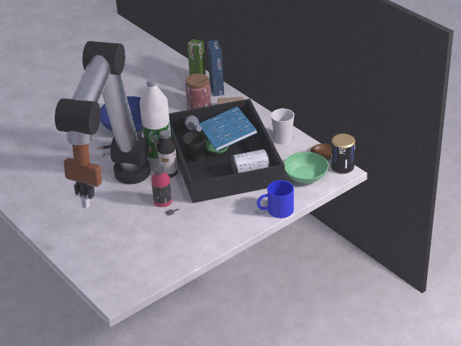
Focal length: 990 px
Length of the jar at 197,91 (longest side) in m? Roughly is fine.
0.1
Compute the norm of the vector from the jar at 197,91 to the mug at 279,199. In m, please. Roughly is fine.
0.6
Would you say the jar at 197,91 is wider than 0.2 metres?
no
